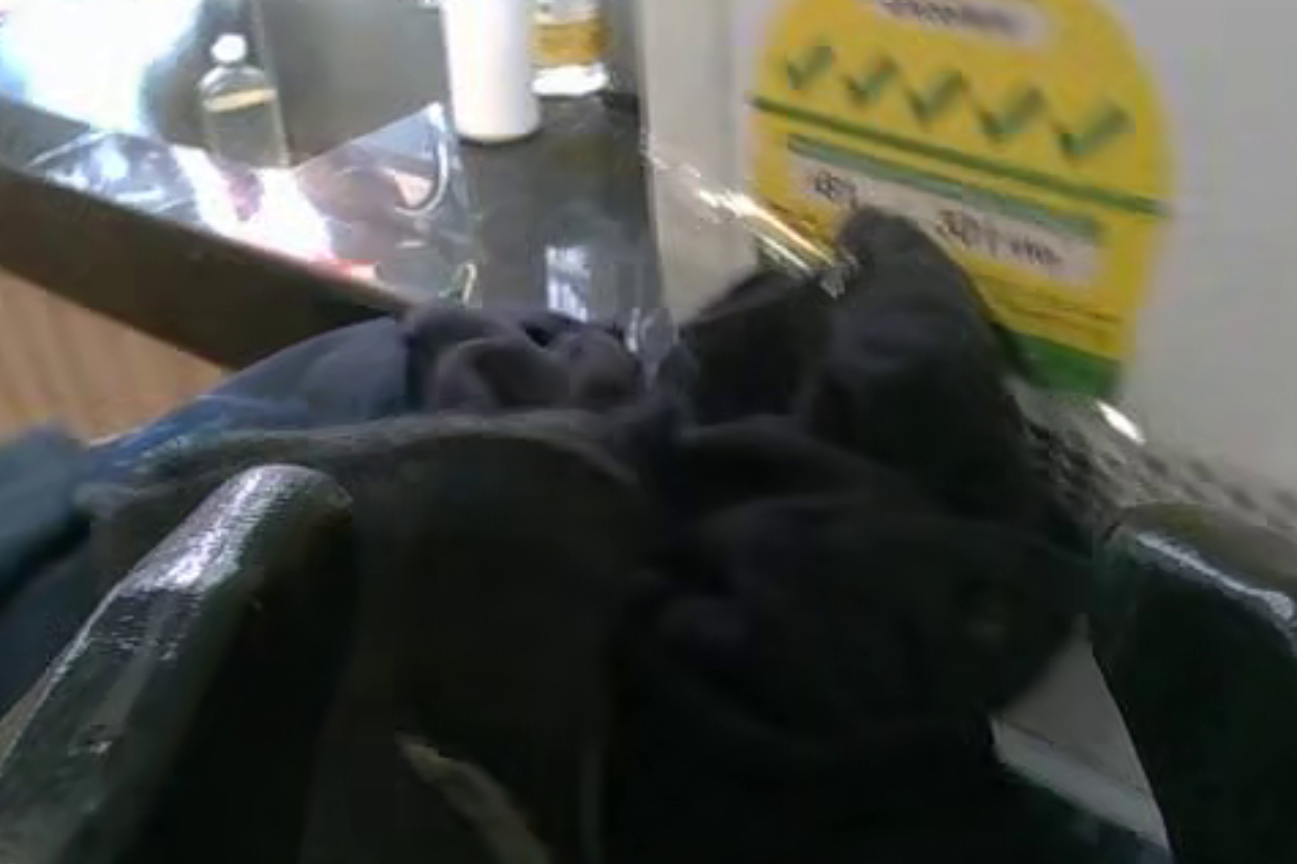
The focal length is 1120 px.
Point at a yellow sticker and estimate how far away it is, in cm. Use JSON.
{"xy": [960, 143], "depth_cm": 20.1}
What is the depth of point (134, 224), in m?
0.71
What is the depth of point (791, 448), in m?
0.19
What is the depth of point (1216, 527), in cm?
8.9
